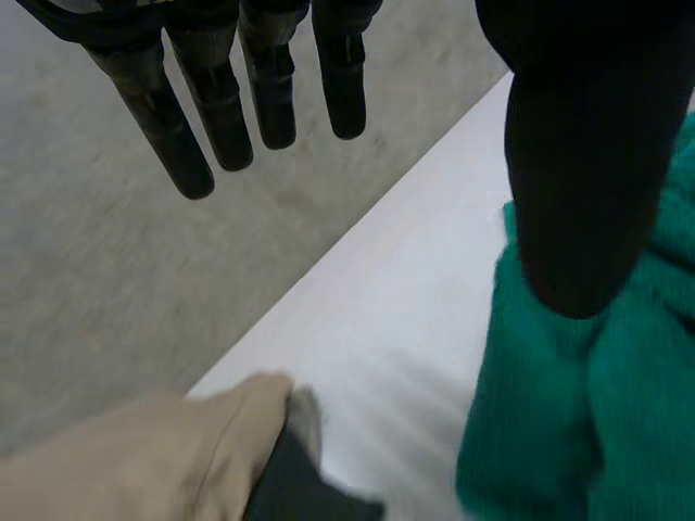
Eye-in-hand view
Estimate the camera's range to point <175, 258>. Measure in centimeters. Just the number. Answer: 60.7
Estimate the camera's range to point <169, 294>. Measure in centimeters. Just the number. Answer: 61.0
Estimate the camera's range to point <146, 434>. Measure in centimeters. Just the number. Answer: 29.7
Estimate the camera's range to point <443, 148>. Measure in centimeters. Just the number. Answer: 72.6
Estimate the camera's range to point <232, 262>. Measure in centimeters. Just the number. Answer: 64.3
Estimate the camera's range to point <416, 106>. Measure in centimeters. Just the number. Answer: 74.7
